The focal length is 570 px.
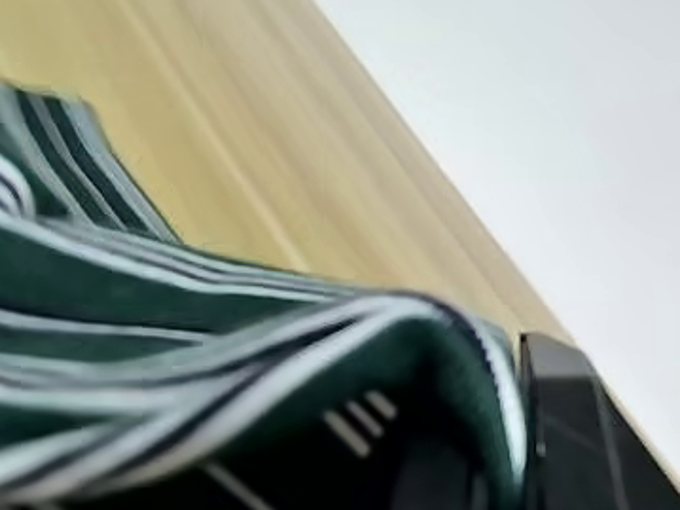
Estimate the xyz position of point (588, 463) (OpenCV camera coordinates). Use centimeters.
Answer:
(2.6, 2.2, 5.7)

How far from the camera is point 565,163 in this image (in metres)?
0.549

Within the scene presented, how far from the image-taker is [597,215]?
1.743 feet

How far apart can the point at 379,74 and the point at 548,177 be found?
0.223 meters

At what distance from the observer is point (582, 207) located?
539mm

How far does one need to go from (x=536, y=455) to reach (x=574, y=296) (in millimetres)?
528

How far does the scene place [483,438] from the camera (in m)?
0.061

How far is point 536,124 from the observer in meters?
0.565

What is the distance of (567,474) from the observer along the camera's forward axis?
56 mm

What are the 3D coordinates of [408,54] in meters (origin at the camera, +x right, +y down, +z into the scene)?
(0.075, -0.216, 0.641)

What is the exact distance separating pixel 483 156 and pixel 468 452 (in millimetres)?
564

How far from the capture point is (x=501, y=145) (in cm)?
58.4

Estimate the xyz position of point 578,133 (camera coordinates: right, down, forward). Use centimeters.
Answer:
(23.2, -12.1, 54.2)

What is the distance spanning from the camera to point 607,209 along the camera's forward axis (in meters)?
0.526

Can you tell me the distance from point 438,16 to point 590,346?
0.379 m

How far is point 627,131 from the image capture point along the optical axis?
0.517m
